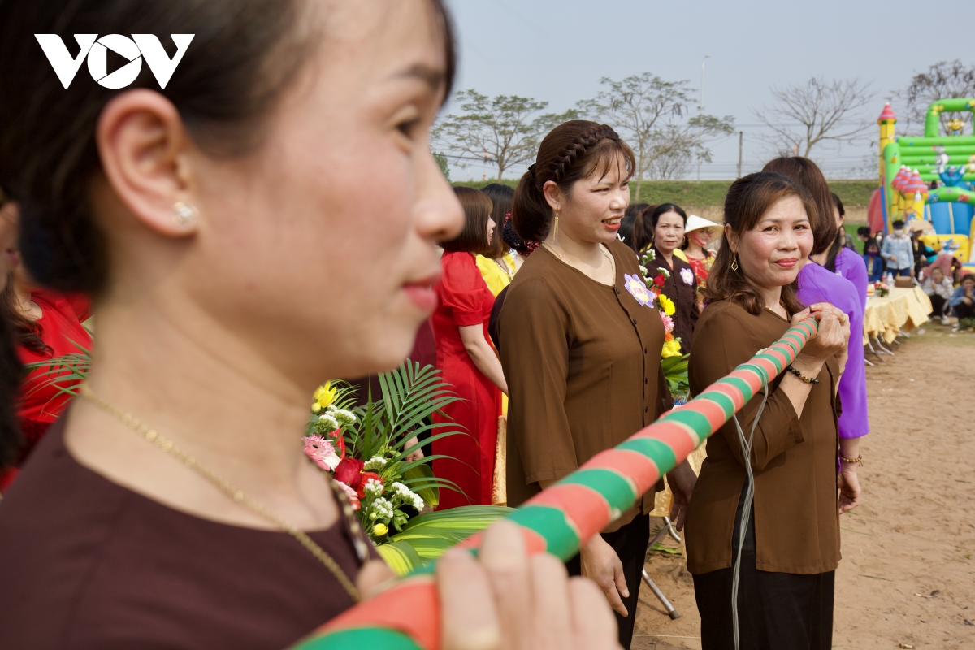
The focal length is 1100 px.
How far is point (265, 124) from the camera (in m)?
0.513
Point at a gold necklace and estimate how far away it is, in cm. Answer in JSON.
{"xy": [240, 493], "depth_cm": 53.4}
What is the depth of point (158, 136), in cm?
51.2
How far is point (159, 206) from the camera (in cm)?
51.4
